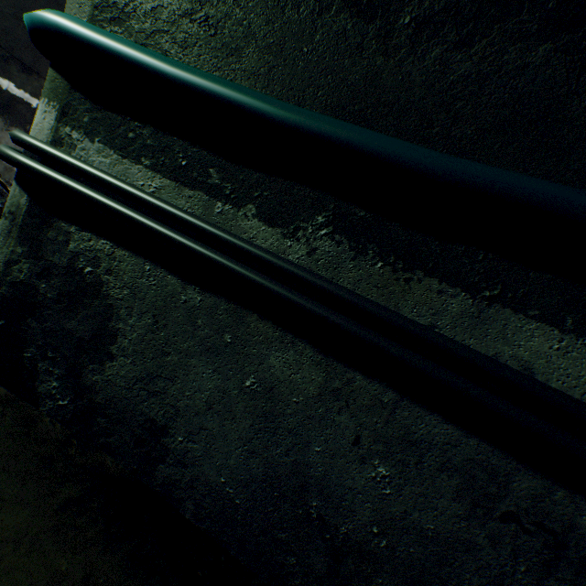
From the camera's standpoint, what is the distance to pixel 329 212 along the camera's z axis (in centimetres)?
112

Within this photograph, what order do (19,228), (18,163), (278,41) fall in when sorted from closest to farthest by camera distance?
(278,41), (18,163), (19,228)

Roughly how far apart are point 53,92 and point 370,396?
6.31 ft

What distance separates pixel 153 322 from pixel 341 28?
138cm

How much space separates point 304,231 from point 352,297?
1.08 feet

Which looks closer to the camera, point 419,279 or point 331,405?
point 419,279

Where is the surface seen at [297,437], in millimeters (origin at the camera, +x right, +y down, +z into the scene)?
(16, 561, 1140)

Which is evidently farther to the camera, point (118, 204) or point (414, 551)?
point (118, 204)

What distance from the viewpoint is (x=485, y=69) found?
95cm

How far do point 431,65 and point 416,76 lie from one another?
55mm

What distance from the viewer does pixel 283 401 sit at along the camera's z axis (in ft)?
3.80

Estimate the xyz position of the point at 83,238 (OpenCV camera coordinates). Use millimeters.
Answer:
(-970, -253, 1358)

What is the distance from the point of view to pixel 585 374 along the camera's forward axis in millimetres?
836

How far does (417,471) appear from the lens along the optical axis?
3.23ft

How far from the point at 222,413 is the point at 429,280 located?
97 cm

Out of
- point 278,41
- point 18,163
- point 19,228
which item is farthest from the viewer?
point 19,228

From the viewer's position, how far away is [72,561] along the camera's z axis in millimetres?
946

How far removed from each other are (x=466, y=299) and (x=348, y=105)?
81 centimetres

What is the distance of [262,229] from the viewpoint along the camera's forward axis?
1.19 meters

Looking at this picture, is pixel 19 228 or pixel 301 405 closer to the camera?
pixel 301 405

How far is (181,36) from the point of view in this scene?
1.22 meters

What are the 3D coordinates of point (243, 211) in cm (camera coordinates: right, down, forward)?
(-21, -34, 122)

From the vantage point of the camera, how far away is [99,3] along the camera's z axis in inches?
50.0
